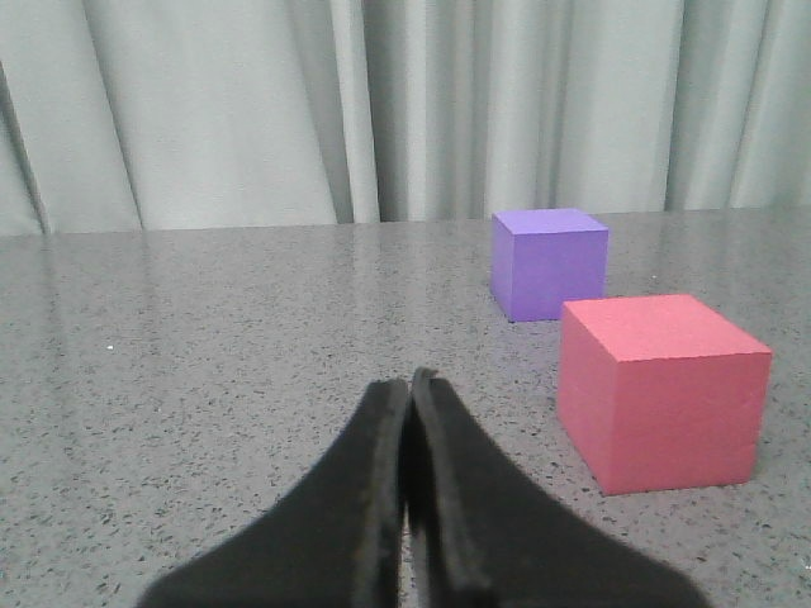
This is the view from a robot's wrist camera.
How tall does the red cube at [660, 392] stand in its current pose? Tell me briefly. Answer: I'd say 5.9 cm.
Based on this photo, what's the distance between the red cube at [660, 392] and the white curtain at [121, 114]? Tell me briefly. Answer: approx 57.1 cm
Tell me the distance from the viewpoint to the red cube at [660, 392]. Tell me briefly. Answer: 23.2 cm from the camera.
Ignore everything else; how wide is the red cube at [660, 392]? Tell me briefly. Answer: Something like 8.3 cm.
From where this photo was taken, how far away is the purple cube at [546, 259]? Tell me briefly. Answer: Around 39.1 cm.
